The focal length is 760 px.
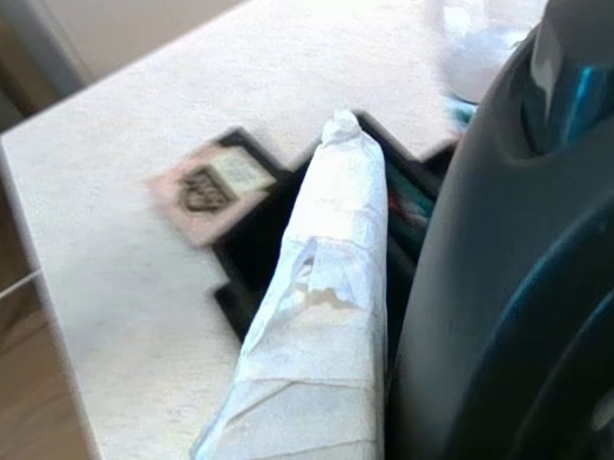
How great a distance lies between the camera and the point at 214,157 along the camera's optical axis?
571mm

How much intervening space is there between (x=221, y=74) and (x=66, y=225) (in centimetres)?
18.5

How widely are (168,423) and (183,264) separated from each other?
0.386 feet

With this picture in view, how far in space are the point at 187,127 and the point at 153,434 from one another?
10.95 inches

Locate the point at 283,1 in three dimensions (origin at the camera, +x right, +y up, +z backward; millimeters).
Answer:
(-21, 218, -722)

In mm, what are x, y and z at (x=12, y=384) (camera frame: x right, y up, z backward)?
(-615, -326, -1662)

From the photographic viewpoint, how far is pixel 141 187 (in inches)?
23.11

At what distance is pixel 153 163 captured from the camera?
0.604 m

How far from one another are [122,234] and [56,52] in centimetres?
128.3

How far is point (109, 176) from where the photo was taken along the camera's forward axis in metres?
0.611

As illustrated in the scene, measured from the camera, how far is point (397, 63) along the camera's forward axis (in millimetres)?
586

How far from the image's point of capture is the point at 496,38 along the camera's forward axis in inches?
13.50

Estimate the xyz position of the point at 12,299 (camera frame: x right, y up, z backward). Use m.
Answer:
(-0.679, -0.162, -1.833)

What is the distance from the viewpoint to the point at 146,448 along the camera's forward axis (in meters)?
0.420

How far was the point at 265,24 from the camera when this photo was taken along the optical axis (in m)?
0.697

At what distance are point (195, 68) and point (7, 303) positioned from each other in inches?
52.39

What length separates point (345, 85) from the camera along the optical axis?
59.0 cm
